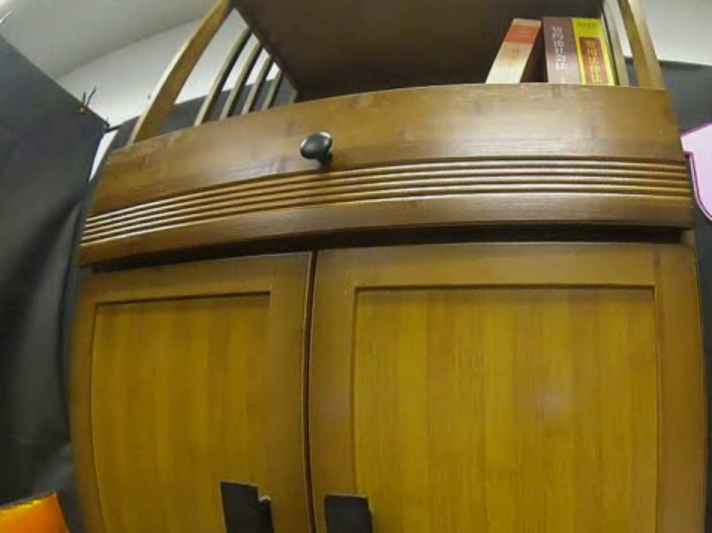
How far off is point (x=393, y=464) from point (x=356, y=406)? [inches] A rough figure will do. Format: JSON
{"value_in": 2}
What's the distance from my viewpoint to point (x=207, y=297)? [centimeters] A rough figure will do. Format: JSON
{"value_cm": 40}
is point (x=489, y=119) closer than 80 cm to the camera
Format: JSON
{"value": true}
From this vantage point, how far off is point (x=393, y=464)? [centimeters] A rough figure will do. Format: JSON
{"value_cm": 30}
